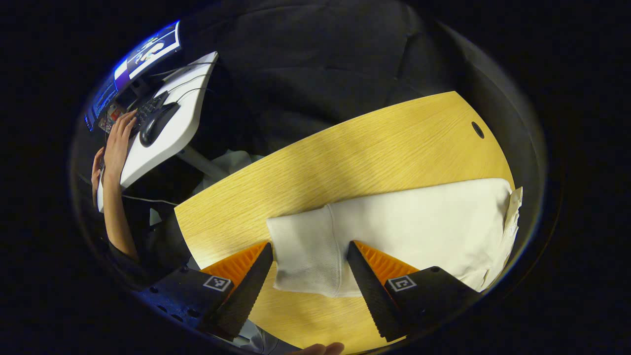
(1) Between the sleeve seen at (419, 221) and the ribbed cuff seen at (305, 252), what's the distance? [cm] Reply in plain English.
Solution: The ribbed cuff seen at (305, 252) lies at a distance from the sleeve seen at (419, 221) of about 13.2 centimetres.
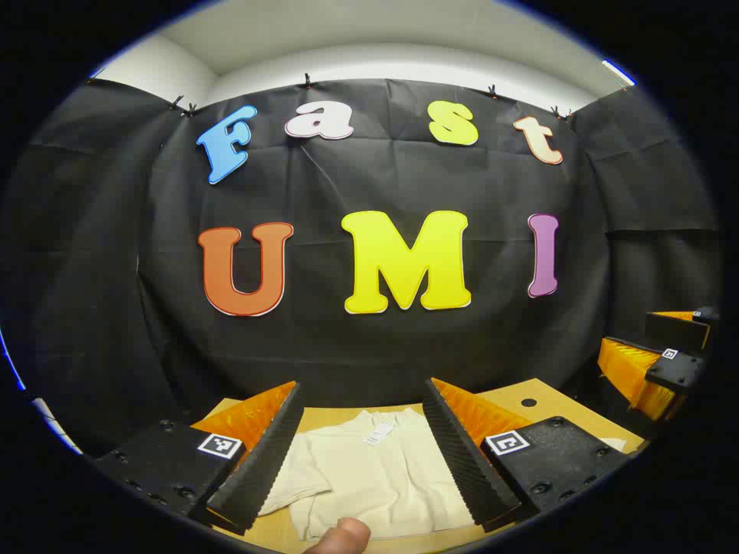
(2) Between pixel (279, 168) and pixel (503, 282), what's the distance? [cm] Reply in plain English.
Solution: Pixel (503, 282) lies at a distance from pixel (279, 168) of about 75.9 centimetres.
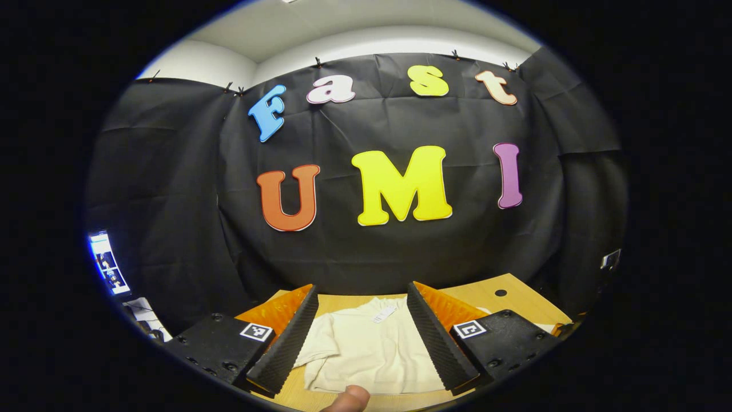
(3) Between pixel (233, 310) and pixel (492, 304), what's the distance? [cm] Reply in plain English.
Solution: Pixel (492, 304) lies at a distance from pixel (233, 310) of about 119.8 centimetres.
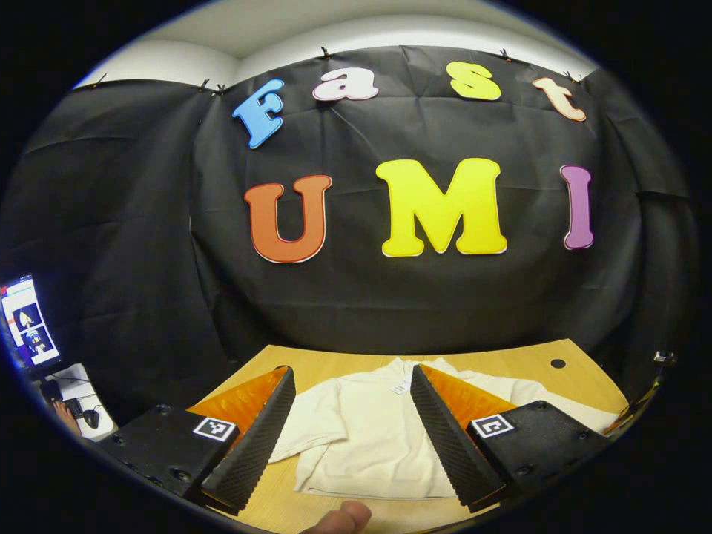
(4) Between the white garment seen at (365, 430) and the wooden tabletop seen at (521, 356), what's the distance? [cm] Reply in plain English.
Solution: The wooden tabletop seen at (521, 356) lies at a distance from the white garment seen at (365, 430) of about 51.3 centimetres.
